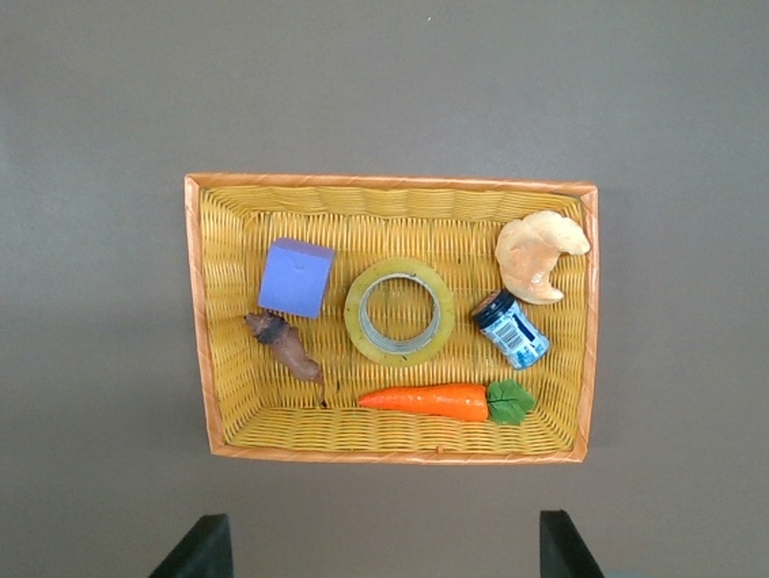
Q1. whats the distance gripper tips -> the tray at pixel (391,182)
No need to be exact. Use a full sentence.
A1. Measured at the fingertips, my distance to the tray at pixel (391,182) is 38 centimetres.

